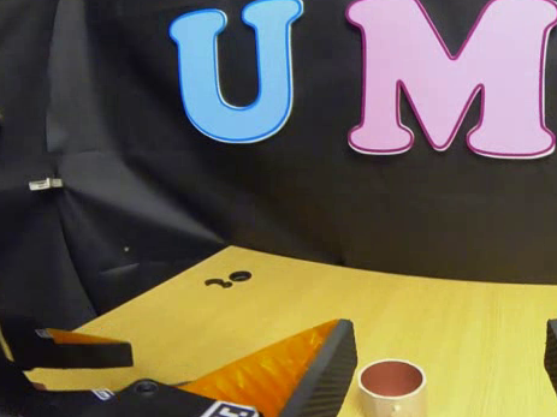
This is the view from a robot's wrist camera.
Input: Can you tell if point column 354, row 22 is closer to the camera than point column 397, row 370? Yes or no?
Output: no
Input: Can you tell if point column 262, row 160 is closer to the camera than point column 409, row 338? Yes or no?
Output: no
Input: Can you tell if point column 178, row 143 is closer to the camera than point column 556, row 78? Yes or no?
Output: no
